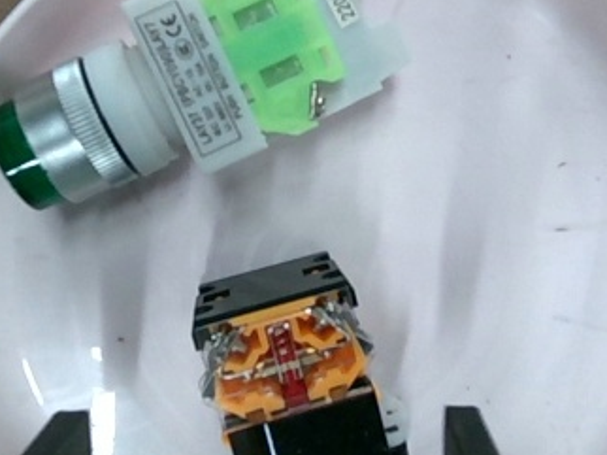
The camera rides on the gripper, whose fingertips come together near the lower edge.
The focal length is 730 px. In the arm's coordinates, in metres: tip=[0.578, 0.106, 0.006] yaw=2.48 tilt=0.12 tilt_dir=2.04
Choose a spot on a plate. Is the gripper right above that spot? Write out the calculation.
Plate: pixel (519, 206)
Spot straight below the gripper: (271, 435)
Gap right in the image ≈ 0.064 m
Gap up in the image ≈ 0.047 m
Image right, in the arm's axes = (cos(yaw), sin(yaw)) = (cos(2.48), sin(2.48)) = (-0.789, 0.614)
Image up, in the arm's axes = (-sin(yaw), cos(yaw)) = (-0.614, -0.789)
Move = gap right × image right + gap up × image up = 0.064 × (-0.789, 0.614) + 0.047 × (-0.614, -0.789) = (-0.079, 0.002) m
Target = tip + move = (0.578, 0.106) + (-0.079, 0.002) = (0.499, 0.108) m
Length of the move = √((-0.079)² + 0.002²) = 0.079 m
Lined up (within 0.02 m)? 0.079 ≥ 0.02, so no
